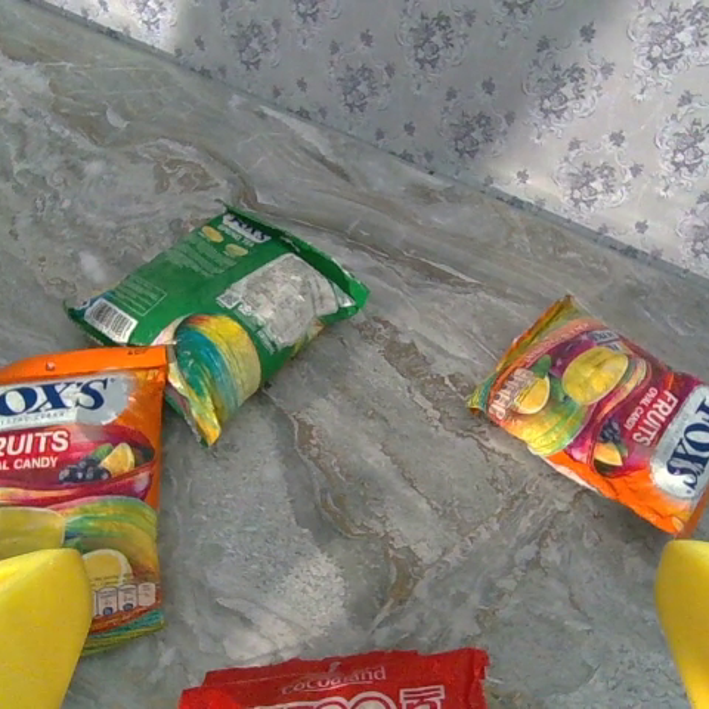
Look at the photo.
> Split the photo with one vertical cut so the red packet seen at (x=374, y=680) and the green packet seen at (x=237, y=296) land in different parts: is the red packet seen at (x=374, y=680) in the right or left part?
Right.
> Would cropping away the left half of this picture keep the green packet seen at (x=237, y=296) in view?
No.
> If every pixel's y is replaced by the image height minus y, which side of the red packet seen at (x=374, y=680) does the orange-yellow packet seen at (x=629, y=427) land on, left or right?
Right.
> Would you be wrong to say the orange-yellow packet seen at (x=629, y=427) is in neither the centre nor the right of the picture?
Yes.
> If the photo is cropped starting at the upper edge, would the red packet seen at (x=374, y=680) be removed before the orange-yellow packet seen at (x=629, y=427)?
No.
